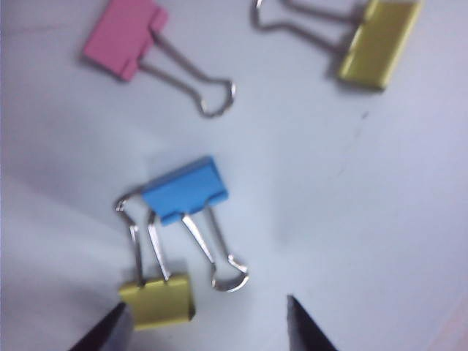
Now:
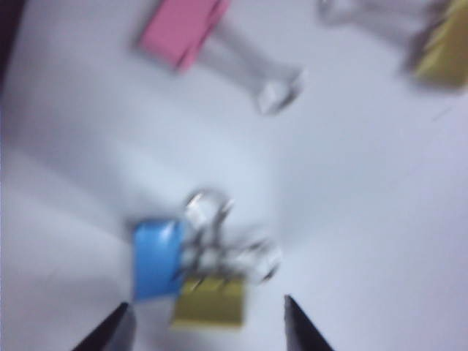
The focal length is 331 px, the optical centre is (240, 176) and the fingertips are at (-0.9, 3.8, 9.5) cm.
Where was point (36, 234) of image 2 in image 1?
out of view
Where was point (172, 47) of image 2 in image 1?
[112, 62]
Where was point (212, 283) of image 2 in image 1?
[156, 281]
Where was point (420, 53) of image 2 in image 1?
[341, 60]
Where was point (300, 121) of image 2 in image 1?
[239, 124]
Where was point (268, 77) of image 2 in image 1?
[205, 85]
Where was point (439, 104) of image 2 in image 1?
[361, 107]
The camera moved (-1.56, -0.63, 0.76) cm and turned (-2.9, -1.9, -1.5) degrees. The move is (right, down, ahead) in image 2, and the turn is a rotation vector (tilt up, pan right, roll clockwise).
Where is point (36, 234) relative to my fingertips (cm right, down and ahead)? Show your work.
Match in image 1: out of view, so can't triangulate
Estimated depth ≈ 12.3 cm
Right of the camera = (x - centre x) * depth / focal length = (36 - 240) * 12.3 / 331 = -7.6 cm
Down from the camera = (y - centre y) * depth / focal length = (234 - 176) * 12.3 / 331 = 2.2 cm
From the fingertips = (right, down, depth) - fingertips = (-7.6, 2.2, 12.3) - (-0.9, 3.8, 9.5) = (-6.7, -1.6, 2.8) cm
Between the fingers? no
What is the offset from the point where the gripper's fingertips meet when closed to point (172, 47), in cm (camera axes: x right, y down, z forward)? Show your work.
Match in image 1: (112, 62)
Lens distortion: small
Corrected for the turn = (112, 62) rotated by (2.9, 1.9, 1.5) degrees = (125, 41)
Parallax in x = 125 - 172 = -47 px
Pixels from centre = 125 - 240 = -115 px
Depth = (focal length * move right - pixels from centre * move ahead) / parallax = (331 * (-1.56) - (-115) * 0.76) / (-47) = (-516.36 - (-87.4)) / (-47) = -428.96 / (-47) = 9.1 cm
Right of the camera = (x - centre x) * depth / focal length = (172 - 240) * 9.1 / 331 = -1.9 cm
Down from the camera = (y - centre y) * depth / focal length = (47 - 176) * 9.1 / 331 = -3.5 cm
From the fingertips = (right, down, depth) - fingertips = (-1.9, -3.5, 9.1) - (-0.9, 3.8, 9.5) = (-1.0, -7.3, -0.4) cm
Between the fingers? no
